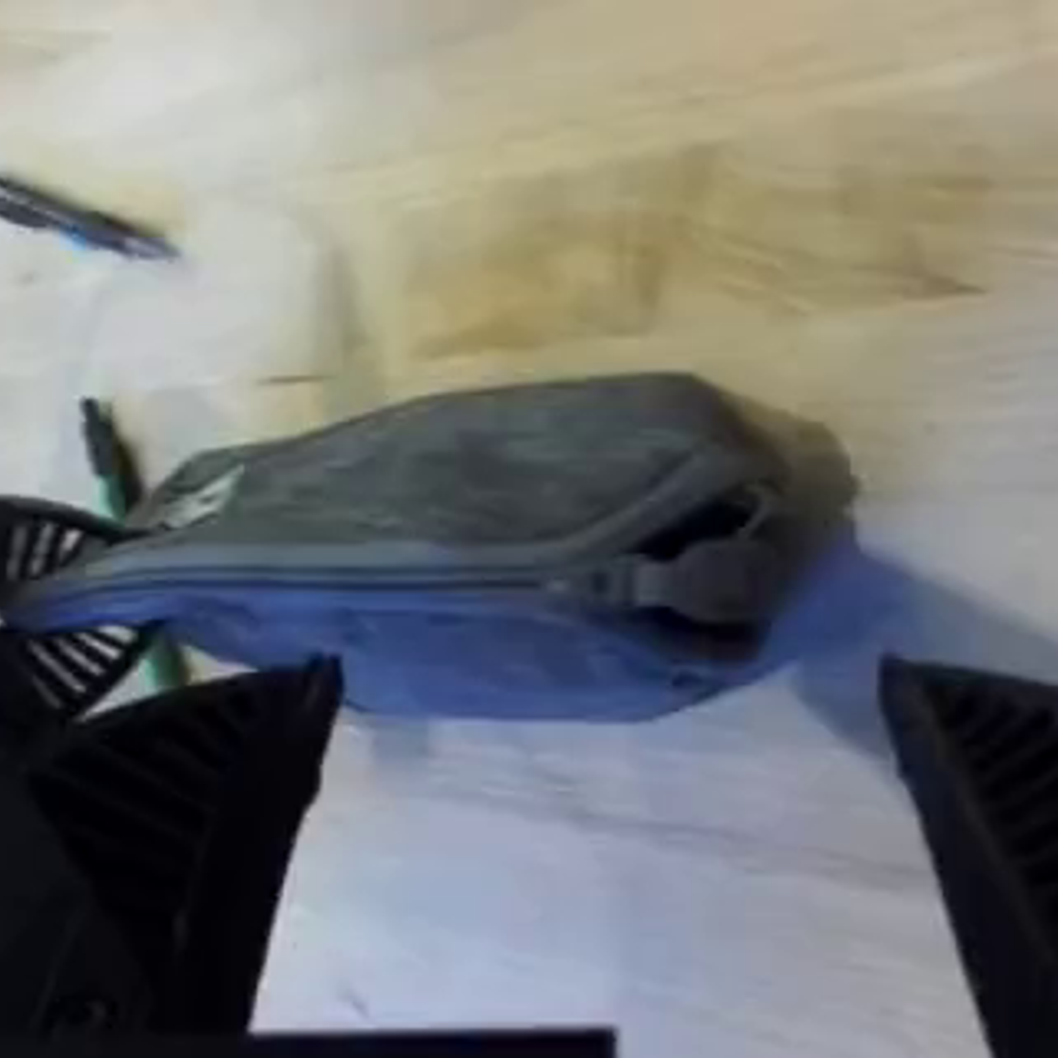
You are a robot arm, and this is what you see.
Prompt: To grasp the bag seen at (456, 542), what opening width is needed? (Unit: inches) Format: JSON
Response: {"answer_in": 3.2}

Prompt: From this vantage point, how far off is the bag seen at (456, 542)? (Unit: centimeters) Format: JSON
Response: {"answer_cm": 25.6}

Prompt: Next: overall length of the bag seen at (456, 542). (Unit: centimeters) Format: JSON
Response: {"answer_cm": 18.9}

